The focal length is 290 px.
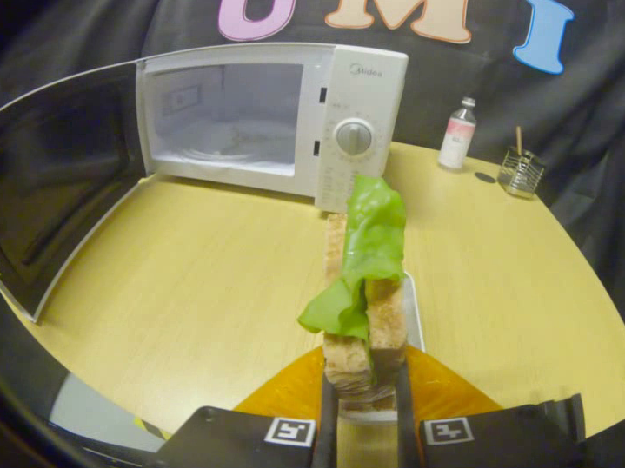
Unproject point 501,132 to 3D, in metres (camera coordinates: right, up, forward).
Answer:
(0.485, 0.312, 0.560)

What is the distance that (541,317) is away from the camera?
0.744 ft

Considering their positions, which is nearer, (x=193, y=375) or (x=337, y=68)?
(x=193, y=375)

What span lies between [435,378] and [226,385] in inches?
6.67

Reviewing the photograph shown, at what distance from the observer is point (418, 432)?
5.8 centimetres

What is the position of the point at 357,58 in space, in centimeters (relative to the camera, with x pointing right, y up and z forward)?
(3.8, 21.4, 23.9)

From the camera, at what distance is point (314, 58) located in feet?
0.844

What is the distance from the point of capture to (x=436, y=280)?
11.22 inches

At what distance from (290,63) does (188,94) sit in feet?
0.581

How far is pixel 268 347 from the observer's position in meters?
0.218

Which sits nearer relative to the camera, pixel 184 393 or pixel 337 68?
pixel 184 393

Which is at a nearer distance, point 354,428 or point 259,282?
point 354,428

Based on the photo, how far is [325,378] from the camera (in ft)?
0.329

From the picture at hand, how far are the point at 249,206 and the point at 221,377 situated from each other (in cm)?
26.8

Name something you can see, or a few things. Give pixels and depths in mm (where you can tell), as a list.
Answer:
- white microwave oven (273, 115): 357 mm
- pink label (460, 131): 486 mm
- wire-mesh cup (521, 172)
- white rectangular tray (414, 319)

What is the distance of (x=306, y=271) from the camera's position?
295 mm

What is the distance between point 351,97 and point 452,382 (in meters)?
0.306

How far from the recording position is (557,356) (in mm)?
179
